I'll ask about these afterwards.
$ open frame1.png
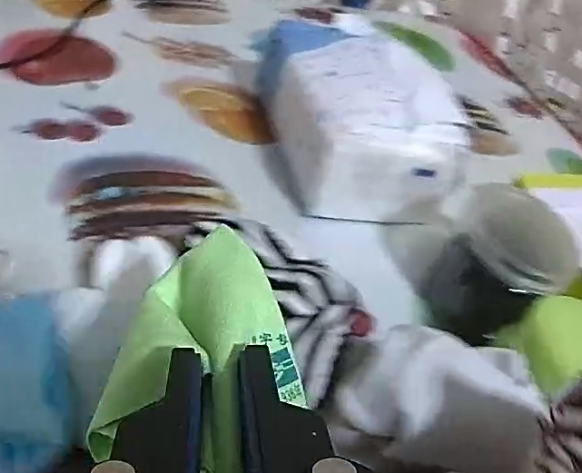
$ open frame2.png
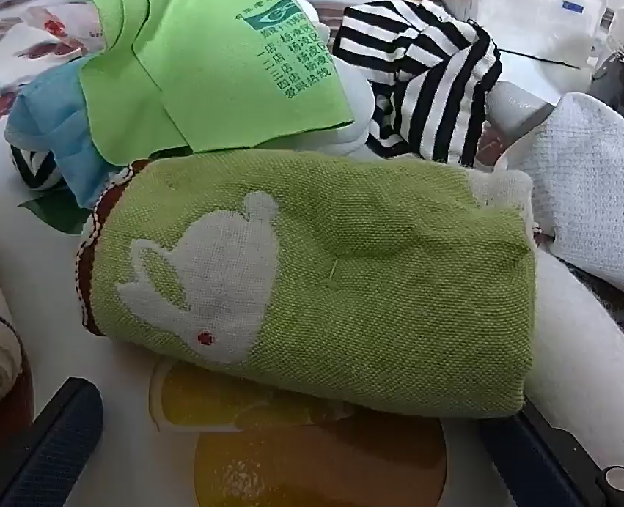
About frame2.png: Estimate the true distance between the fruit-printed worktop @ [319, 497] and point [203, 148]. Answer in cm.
~9.8 cm
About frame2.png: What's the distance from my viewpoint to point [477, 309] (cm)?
8.5 cm from the camera.
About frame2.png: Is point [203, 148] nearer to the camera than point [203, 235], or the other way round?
Point [203, 235] sits closer.
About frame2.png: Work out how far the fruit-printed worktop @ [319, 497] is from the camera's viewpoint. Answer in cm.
9.8 cm or so.
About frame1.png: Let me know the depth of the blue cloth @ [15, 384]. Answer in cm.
Depth: 15.9 cm.
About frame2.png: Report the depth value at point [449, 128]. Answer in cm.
15.2 cm or so.
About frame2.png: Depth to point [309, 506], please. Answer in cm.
Somewhere near 9.7 cm.
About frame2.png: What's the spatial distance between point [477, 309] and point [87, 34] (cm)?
Looks like 18.1 cm.
